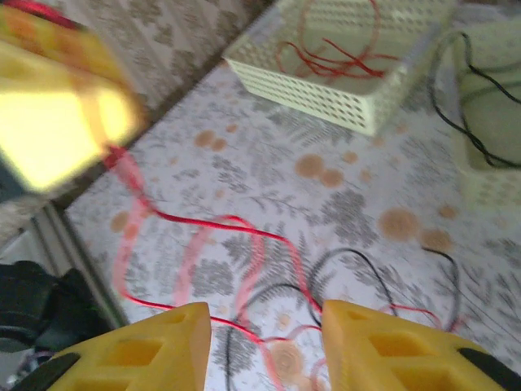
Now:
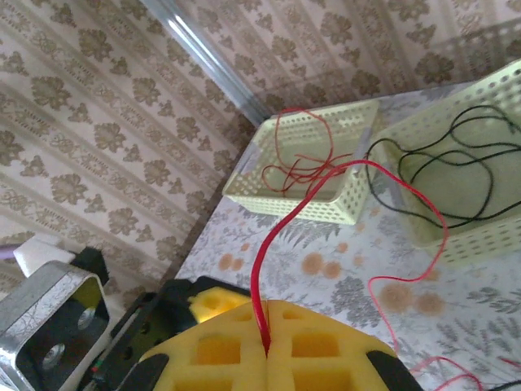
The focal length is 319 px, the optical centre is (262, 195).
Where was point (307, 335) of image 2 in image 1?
on the gripper
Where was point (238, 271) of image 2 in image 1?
[217, 152]
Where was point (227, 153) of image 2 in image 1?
[234, 18]
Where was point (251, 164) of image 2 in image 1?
[266, 34]
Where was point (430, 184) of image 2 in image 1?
[479, 115]
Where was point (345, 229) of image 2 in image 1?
[359, 139]
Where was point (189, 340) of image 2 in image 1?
on the gripper
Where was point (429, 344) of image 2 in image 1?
[422, 280]
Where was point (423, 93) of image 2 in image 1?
[503, 12]
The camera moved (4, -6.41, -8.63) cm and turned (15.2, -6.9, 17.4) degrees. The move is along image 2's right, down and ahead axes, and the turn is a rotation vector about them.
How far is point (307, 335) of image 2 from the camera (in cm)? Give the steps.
Match in image 1: it moves with the camera, so can't triangulate
Depth ≈ 7.0 cm
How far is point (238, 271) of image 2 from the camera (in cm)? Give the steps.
Match in image 1: (217, 152)
Lens distortion: small
Without the rotation = (217, 152) rotated by (-15.2, 6.9, -17.4) degrees = (257, 246)
Shift in y = 246 - 271 = -25 px
Pixels from centre = 246 - 195 = 51 px
Depth = (focal length * move down - pixels from centre * move ahead) / shift = (319 * (-6.41) - 51 * (-8.63)) / (-25) = (-2044.79 - (-440.13)) / (-25) = -1604.66 / (-25) = 64.2 cm
